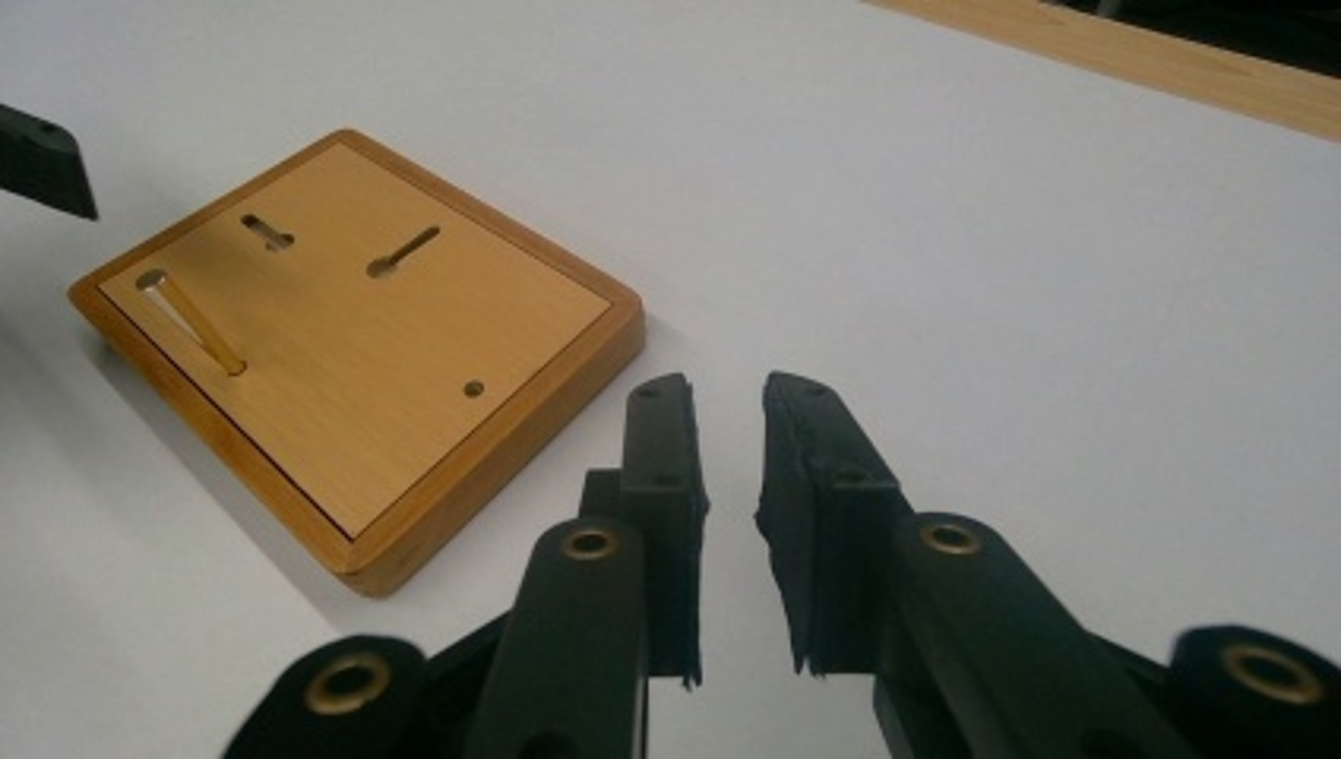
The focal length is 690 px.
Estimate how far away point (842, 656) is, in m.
0.079
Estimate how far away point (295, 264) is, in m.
0.242
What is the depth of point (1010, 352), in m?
0.229
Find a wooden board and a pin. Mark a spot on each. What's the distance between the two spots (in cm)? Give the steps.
Wooden board: at (431, 362), depth ≈ 21.3 cm
Pin: at (156, 283), depth ≈ 20.6 cm
Offset across the image ≈ 8.5 cm
Depth offset = 21.3 − 20.6 = 0.7 cm
Distance = √(offset across the image² + depth offset²) = √(8.5² + 0.7²) = 8.5 cm
